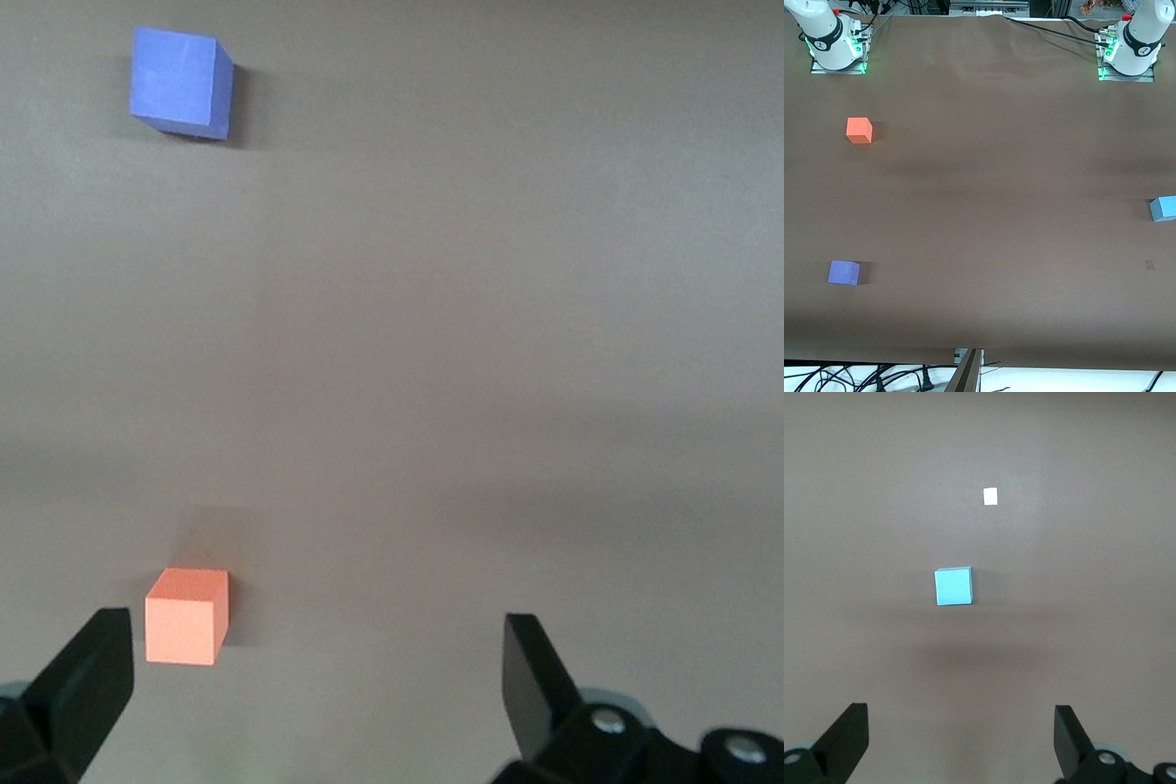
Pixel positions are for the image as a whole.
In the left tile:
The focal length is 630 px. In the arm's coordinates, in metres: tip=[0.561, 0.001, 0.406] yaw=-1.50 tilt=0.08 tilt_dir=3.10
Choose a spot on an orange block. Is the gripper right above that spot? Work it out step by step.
Orange block: pixel (185, 614)
Where the gripper would land: (352, 374)
Offset right in the image ≈ -0.149 m
Offset up in the image ≈ -0.202 m
Image right, in the arm's axes = (cos(yaw), sin(yaw)) = (cos(-1.50), sin(-1.50)) = (0.071, -0.997)
Image up, in the arm's axes = (-sin(yaw), cos(yaw)) = (0.997, 0.071)
Move = offset right × image right + offset up × image up = -0.149 × (0.071, -0.997) + (-0.202) × (0.997, 0.071) = (-0.212, 0.134) m
New position = tip + move = (0.561, 0.001) + (-0.212, 0.134) = (0.349, 0.135) m
Length of the move = √((-0.212)² + 0.134²) = 0.251 m
Lined up (within 0.02 m)? 0.251 ≥ 0.02, so no
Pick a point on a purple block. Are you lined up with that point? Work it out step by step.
Purple block: pixel (181, 84)
Where the gripper would land: (352, 374)
Offset right in the image ≈ -0.120 m
Offset up in the image ≈ 0.227 m
Image right, in the arm's axes = (cos(yaw), sin(yaw)) = (cos(-1.50), sin(-1.50)) = (0.071, -0.997)
Image up, in the arm's axes = (-sin(yaw), cos(yaw)) = (0.997, 0.071)
Move = offset right × image right + offset up × image up = -0.120 × (0.071, -0.997) + 0.227 × (0.997, 0.071) = (0.218, 0.136) m
New position = tip + move = (0.561, 0.001) + (0.218, 0.136) = (0.779, 0.137) m
Length of the move = √(0.218² + 0.136²) = 0.257 m
Lined up (within 0.02 m)? 0.257 ≥ 0.02, so no
